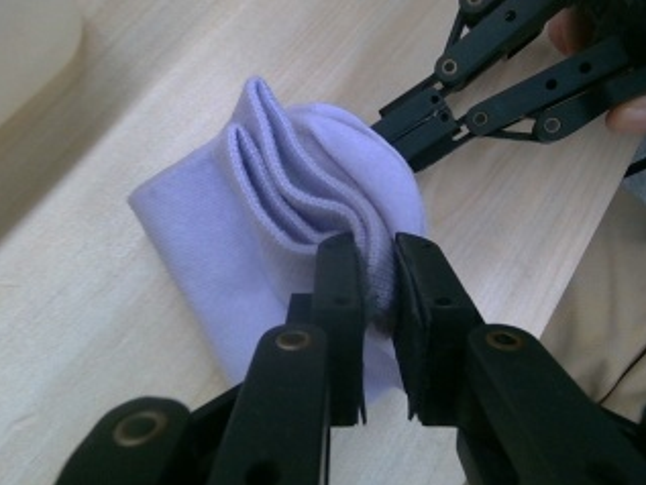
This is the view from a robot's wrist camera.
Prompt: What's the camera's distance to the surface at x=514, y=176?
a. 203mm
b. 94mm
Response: a

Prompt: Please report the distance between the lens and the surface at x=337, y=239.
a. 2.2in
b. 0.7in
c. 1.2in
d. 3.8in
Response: d

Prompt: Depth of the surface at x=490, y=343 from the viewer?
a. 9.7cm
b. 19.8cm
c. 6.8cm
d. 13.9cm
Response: c

